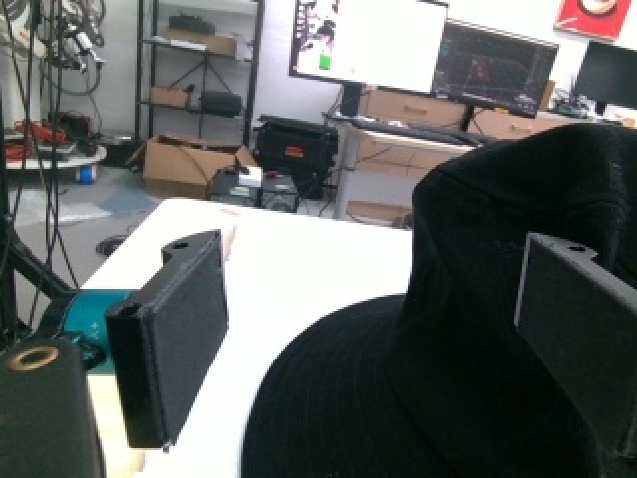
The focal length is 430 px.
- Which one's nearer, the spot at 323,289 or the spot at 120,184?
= spot at 323,289
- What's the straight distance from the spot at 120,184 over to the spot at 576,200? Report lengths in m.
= 2.77
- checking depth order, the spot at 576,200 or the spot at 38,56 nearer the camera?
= spot at 576,200
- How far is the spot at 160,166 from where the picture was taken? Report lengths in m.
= 2.47
